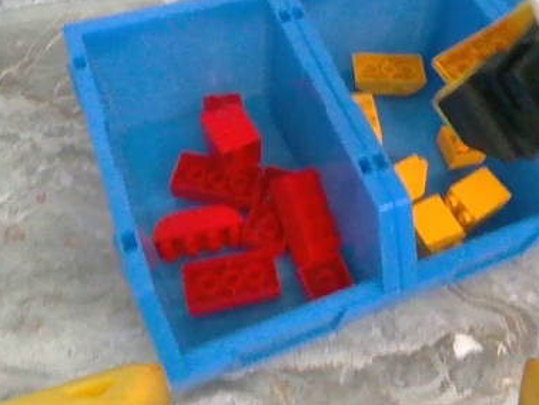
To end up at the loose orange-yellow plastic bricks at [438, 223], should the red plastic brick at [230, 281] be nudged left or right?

Right

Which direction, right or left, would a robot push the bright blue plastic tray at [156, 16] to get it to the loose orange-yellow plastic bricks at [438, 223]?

Right

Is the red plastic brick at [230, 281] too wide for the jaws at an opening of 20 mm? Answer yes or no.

Yes

